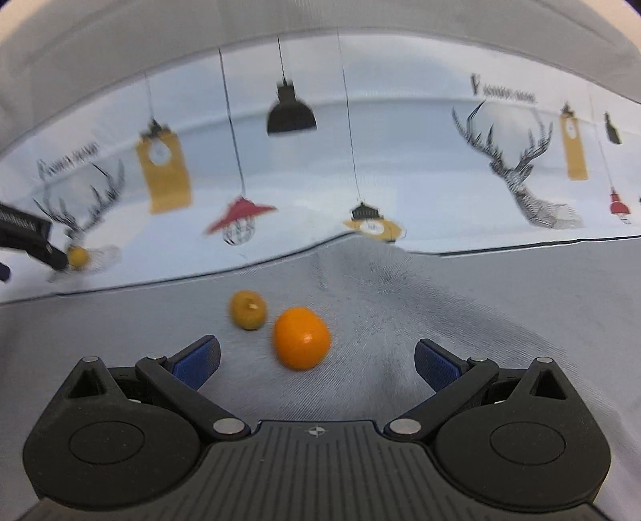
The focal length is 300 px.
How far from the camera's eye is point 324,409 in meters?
0.153

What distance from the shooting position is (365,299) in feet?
0.674

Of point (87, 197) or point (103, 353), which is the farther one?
point (87, 197)

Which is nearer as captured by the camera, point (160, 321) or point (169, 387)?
point (169, 387)

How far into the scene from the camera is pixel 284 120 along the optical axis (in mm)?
307

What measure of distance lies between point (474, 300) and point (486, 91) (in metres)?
0.291

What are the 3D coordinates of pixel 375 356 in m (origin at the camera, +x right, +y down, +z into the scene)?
(0.035, 0.053, 0.176)

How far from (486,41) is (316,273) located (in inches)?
15.20

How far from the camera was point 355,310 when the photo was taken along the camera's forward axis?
0.659 ft

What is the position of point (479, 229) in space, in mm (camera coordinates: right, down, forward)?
(171, -41, 283)

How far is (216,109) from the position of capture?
294mm

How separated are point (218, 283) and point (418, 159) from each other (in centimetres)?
26.5

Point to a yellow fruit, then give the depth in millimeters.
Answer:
(247, 309), 194 millimeters

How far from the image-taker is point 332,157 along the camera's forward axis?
12.98 inches

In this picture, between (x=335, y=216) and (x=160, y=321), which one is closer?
(x=160, y=321)

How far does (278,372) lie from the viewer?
0.173m

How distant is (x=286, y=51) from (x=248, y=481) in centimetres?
36.0

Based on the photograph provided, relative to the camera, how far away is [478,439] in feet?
0.158

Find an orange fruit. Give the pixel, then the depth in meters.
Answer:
(301,337), 0.166 meters
